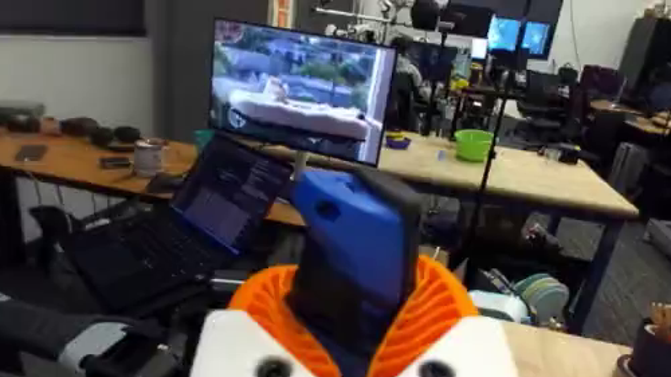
Q1. From this photo, how wide is the monitor @ <301, 82> (meters)?
A1. 0.36 metres.

Q2. Is the green bowl @ <474, 140> or is the laptop @ <152, 254> the farther one from the camera?
A2. The green bowl.

Q3. I'd like the distance from the camera to the monitor @ <301, 82>. Report lengths in meters.
A3. 1.57 metres.

